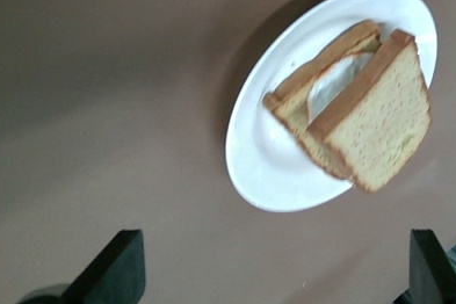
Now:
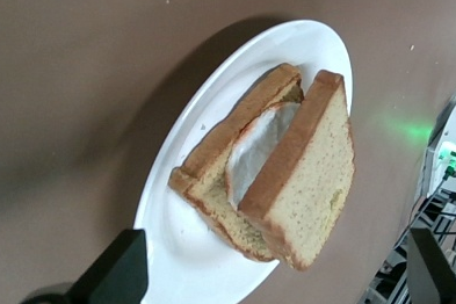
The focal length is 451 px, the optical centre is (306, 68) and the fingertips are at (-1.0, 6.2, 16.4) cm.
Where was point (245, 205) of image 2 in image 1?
[312, 128]
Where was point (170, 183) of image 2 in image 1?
[263, 103]
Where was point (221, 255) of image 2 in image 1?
[303, 166]
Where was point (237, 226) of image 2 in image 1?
[315, 146]
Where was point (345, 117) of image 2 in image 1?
[417, 72]
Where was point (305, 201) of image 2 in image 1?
[368, 135]
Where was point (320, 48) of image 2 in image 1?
[403, 9]
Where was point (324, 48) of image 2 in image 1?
[406, 9]
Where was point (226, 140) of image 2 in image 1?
[309, 77]
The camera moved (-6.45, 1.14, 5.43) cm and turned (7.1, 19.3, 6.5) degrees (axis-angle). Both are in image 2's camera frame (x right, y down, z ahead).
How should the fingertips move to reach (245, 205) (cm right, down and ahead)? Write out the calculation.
In image 1: (312, 128)
Lens distortion: small
With the camera's turn undone = (312, 128) rotated by (-7.1, -19.3, -6.5) degrees = (164, 199)
Shift in x = 164 - 245 = -81 px
Pixels from centre = 164 - 306 = -142 px
Depth = (focal length * move right - pixels from centre * move ahead) / shift = (451 * (-6.45) - (-142) * 5.43) / (-81) = (-2908.95 - (-771.06)) / (-81) = -2137.89 / (-81) = 26.4 cm
Right of the camera = (x - centre x) * depth / focal length = (245 - 306) * 26.4 / 451 = -3.6 cm
Down from the camera = (y - centre y) * depth / focal length = (205 - 68) * 26.4 / 451 = 8.0 cm
Offset = (right, down, depth) - fingertips = (-3.6, 8.0, 26.4) - (-1.0, 6.2, 16.4) = (-2.6, 1.8, 10.0) cm
Between the fingers? no
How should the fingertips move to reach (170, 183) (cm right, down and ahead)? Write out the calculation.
In image 1: (263, 103)
Lens distortion: small
With the camera's turn undone = (263, 103) rotated by (-7.1, -19.3, -6.5) degrees = (104, 181)
Shift in x = 104 - 170 = -66 px
Pixels from centre = 104 - 306 = -202 px
Depth = (focal length * move right - pixels from centre * move ahead) / shift = (451 * (-6.45) - (-202) * 5.43) / (-66) = (-2908.95 - (-1096.86)) / (-66) = -1812.09 / (-66) = 27.5 cm
Right of the camera = (x - centre x) * depth / focal length = (170 - 306) * 27.5 / 451 = -8.3 cm
Down from the camera = (y - centre y) * depth / focal length = (183 - 68) * 27.5 / 451 = 7.0 cm
Offset = (right, down, depth) - fingertips = (-8.3, 7.0, 27.5) - (-1.0, 6.2, 16.4) = (-7.3, 0.8, 11.1) cm
Between the fingers? no
